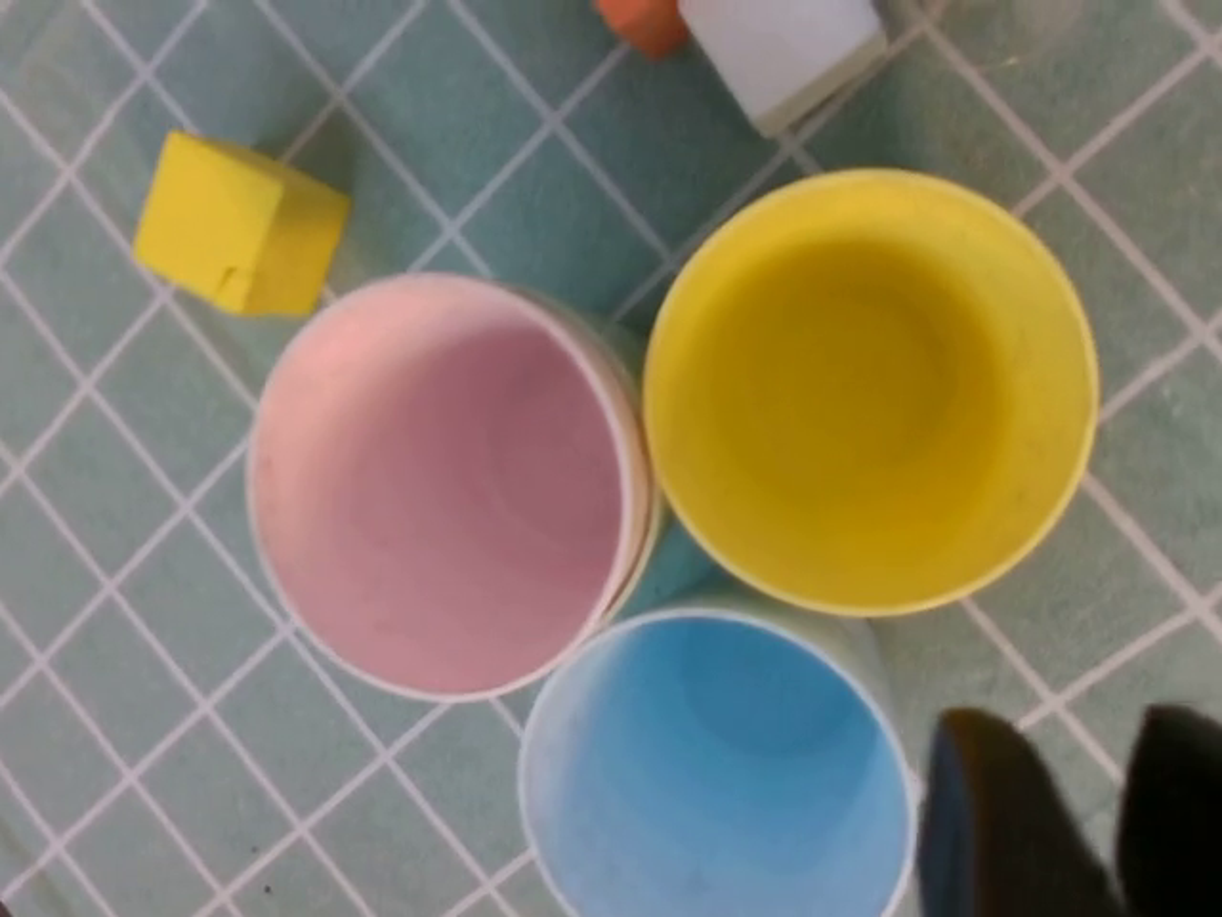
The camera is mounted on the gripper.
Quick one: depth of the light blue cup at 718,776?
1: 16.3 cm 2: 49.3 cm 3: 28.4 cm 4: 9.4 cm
3
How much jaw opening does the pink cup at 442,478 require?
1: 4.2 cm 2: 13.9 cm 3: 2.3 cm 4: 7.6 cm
4
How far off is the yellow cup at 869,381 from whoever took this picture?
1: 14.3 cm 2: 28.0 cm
2
